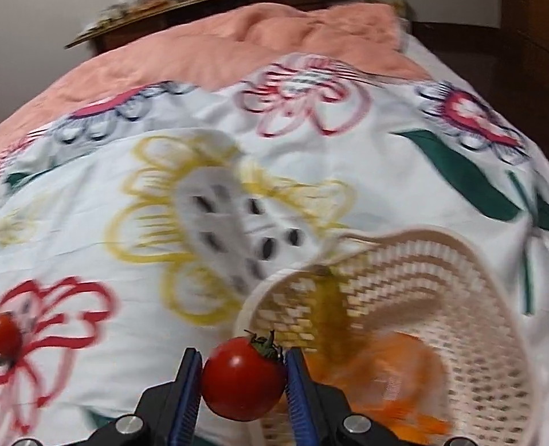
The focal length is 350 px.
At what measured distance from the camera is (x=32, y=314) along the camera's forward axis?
201 millimetres

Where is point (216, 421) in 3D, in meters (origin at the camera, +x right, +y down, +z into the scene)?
(-0.027, 0.095, 0.150)

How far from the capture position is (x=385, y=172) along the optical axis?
0.333 metres

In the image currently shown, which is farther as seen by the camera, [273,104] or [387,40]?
[387,40]

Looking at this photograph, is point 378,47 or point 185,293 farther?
point 378,47

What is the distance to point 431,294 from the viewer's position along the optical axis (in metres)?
0.242

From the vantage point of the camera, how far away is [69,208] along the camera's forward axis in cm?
25.5

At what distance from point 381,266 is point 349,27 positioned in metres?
1.024

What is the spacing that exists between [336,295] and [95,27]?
279.2 centimetres

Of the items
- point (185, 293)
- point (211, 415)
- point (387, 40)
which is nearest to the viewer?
point (211, 415)

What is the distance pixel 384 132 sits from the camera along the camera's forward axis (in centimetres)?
35.4

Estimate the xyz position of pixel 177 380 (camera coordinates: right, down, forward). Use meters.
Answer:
(-0.028, 0.046, 0.093)

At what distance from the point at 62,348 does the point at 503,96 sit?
248.5 centimetres

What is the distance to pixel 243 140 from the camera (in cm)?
39.9

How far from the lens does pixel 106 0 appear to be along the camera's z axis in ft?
6.931

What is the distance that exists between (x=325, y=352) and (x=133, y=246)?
14.2 centimetres

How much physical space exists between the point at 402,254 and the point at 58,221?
0.264 meters

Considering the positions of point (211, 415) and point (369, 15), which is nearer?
point (211, 415)

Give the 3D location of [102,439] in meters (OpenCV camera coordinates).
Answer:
(-0.039, 0.049, 0.062)

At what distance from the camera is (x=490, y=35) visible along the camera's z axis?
241.7 cm

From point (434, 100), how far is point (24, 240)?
0.549 m

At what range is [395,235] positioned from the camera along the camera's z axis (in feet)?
0.729

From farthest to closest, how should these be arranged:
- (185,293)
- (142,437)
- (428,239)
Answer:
1. (428,239)
2. (185,293)
3. (142,437)
